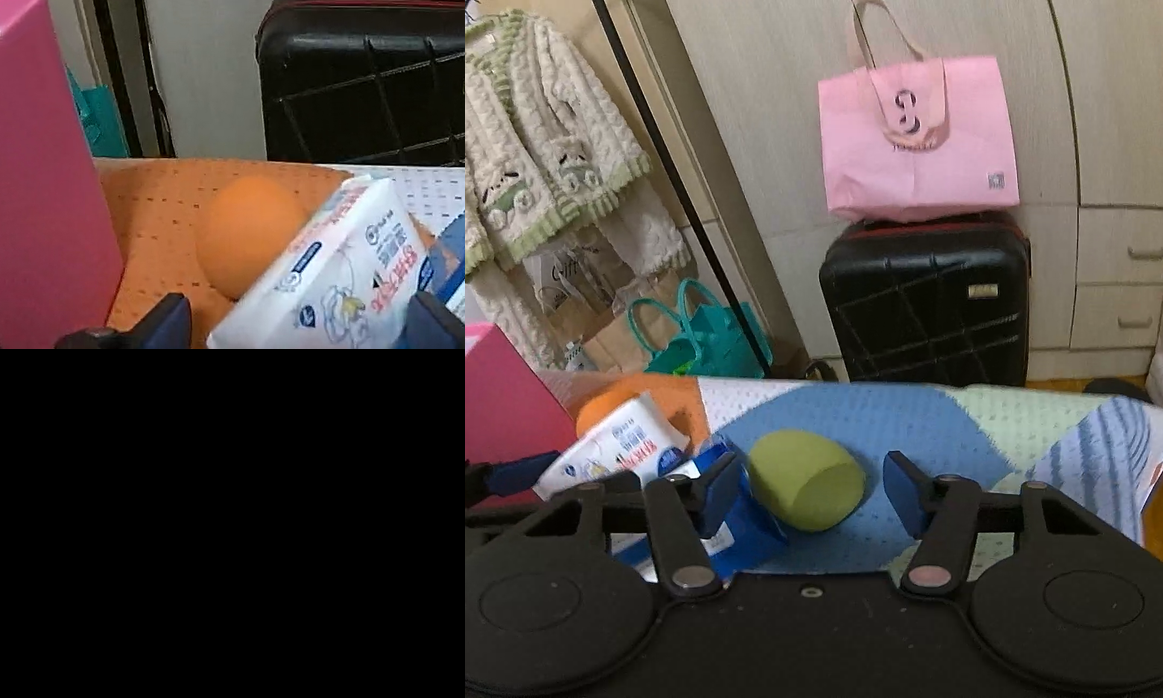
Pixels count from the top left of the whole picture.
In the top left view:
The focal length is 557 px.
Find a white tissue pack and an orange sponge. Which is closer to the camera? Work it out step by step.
White tissue pack: at (325, 304), depth ≈ 15.1 cm
Orange sponge: at (251, 229), depth ≈ 17.6 cm
Depths: 15.1 < 17.6
Answer: white tissue pack
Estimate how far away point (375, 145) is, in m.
0.728
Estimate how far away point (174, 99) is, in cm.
97.2
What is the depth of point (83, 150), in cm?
16.0
